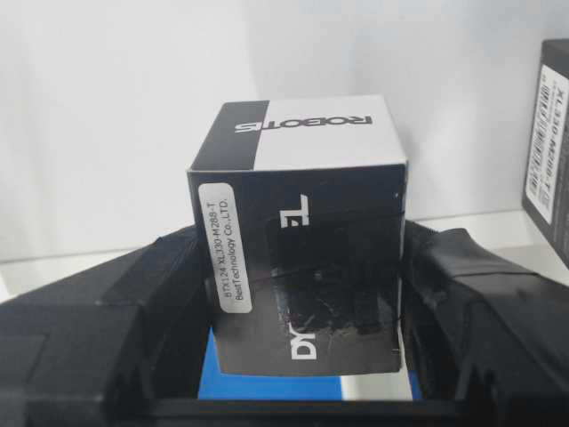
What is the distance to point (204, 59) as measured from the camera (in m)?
0.190

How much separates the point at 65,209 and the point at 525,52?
172 millimetres

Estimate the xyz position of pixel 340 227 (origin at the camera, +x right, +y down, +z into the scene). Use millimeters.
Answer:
(13, 1, 125)

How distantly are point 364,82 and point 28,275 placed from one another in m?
0.154

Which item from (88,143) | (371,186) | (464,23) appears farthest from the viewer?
(88,143)

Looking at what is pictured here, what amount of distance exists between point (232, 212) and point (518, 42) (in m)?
0.117

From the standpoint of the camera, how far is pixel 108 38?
189 mm

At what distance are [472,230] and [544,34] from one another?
72 mm

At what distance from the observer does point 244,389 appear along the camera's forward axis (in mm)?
353

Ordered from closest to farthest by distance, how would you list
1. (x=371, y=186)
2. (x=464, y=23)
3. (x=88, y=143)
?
(x=371, y=186), (x=464, y=23), (x=88, y=143)

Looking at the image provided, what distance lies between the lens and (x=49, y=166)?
212mm

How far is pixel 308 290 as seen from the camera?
135mm

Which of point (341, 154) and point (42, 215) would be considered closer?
point (341, 154)

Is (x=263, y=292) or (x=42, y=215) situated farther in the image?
(x=42, y=215)

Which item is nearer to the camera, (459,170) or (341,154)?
(341,154)

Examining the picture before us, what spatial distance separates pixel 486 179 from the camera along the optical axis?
20.4 centimetres

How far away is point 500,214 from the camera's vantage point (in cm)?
21.0

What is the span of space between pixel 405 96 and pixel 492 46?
31 mm

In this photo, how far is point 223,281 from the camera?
135 mm

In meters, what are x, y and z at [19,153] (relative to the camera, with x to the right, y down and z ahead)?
(-0.095, -0.025, 0.210)

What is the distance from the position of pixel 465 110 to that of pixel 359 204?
9.1cm

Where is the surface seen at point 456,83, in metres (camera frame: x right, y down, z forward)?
(0.058, -0.045, 0.190)

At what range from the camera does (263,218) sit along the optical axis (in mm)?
125
